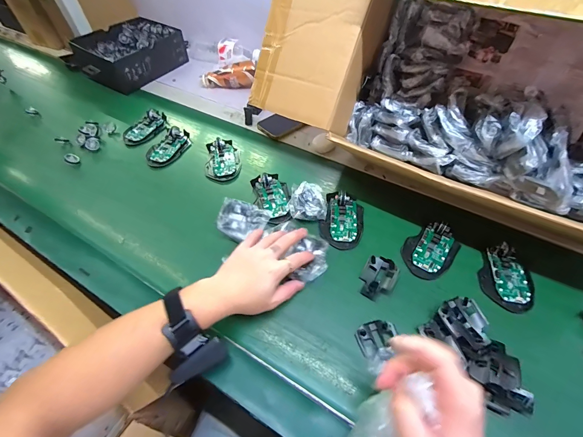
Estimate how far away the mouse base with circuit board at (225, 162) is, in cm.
62.6
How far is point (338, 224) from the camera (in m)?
0.51
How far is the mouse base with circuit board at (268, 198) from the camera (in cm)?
55.4
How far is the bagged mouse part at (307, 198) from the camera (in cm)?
53.6
